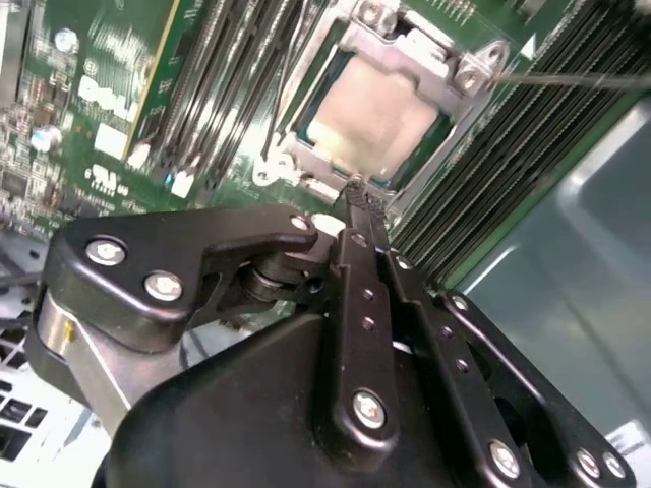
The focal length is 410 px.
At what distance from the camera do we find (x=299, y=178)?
0.599ft

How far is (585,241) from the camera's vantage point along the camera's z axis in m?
0.16

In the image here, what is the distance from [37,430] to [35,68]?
0.571ft

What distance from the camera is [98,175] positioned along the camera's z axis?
19.0cm

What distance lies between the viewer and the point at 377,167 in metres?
0.18

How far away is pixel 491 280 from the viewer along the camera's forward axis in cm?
20.0

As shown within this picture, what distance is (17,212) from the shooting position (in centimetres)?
20.2

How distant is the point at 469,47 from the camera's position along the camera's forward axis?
0.16m

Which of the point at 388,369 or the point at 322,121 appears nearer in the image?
the point at 388,369

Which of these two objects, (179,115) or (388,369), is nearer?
(388,369)

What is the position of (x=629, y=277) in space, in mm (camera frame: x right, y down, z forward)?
(106, 12, 139)

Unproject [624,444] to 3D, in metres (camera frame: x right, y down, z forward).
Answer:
(0.089, 0.060, 0.118)

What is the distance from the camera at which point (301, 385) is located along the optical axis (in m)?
0.07

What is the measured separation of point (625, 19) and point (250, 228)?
157mm

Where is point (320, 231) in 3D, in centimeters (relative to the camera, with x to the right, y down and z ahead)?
(-0.1, -0.3, 12.7)

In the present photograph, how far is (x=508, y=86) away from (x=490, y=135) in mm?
20

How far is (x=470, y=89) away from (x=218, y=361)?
14.6 centimetres

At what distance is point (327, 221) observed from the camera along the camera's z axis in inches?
5.42

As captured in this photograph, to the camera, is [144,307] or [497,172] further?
[497,172]

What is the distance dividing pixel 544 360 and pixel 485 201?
0.07 m

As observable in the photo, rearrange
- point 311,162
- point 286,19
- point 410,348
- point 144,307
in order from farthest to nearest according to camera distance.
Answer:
point 311,162 > point 286,19 > point 410,348 > point 144,307

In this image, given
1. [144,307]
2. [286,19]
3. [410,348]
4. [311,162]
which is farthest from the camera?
[311,162]

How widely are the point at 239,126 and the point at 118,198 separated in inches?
2.92
